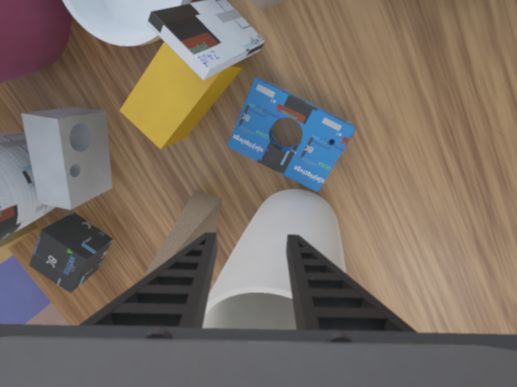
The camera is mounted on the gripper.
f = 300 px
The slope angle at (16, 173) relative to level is 88°.
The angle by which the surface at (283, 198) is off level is 87°.
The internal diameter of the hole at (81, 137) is 0.027 metres.
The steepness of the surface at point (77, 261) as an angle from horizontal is 0°.
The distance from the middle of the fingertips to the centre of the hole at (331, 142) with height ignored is 0.031 metres.
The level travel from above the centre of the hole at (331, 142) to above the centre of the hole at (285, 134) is 0.040 metres.
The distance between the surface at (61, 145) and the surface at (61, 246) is 0.128 metres.
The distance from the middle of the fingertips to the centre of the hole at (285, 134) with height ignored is 0.012 metres.
